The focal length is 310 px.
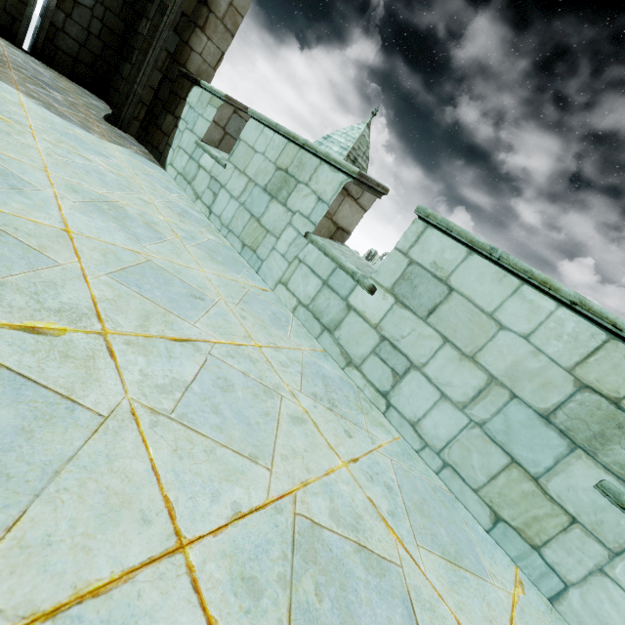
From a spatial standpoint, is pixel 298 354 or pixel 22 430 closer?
pixel 22 430

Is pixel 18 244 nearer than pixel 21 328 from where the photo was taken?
No

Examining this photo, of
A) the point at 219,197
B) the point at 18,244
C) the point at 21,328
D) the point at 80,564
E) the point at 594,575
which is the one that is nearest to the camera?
the point at 80,564

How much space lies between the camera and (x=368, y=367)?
115 inches

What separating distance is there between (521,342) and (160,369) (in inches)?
94.4

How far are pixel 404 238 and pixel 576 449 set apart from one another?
2003mm

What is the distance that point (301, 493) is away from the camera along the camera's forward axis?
4.89 ft

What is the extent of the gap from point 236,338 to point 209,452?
3.46ft

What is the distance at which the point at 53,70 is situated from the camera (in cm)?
743

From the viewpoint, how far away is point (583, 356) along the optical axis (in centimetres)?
206

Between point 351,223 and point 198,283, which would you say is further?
point 351,223

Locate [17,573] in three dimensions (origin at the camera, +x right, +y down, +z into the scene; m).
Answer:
(-0.71, 0.63, 0.75)

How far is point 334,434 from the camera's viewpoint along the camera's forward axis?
2.07 meters

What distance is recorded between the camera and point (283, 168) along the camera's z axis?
13.1ft

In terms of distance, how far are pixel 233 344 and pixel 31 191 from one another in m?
1.83

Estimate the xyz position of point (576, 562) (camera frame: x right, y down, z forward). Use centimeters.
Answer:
(164, 155, 194)

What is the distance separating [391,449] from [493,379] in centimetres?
93

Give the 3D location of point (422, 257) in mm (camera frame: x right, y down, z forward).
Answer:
(978, -491, 2781)

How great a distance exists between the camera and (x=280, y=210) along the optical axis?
390 cm

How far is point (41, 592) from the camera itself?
0.75m

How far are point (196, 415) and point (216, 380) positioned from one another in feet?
1.04

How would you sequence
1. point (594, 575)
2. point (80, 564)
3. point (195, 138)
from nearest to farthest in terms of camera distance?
point (80, 564), point (594, 575), point (195, 138)

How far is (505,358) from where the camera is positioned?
2.31 meters
